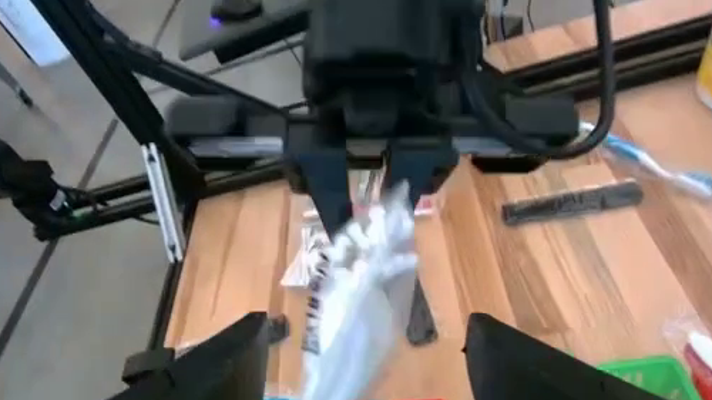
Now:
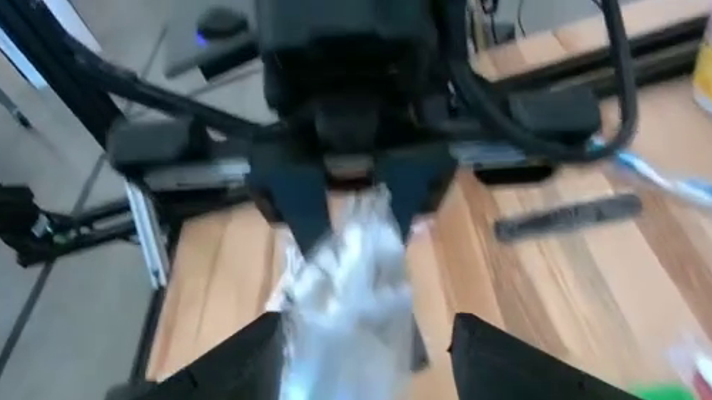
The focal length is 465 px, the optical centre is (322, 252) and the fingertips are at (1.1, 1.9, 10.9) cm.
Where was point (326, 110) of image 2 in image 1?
[355, 102]
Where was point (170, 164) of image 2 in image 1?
[213, 136]
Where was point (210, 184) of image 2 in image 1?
[247, 154]
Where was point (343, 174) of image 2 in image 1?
[361, 153]
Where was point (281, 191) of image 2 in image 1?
[308, 166]
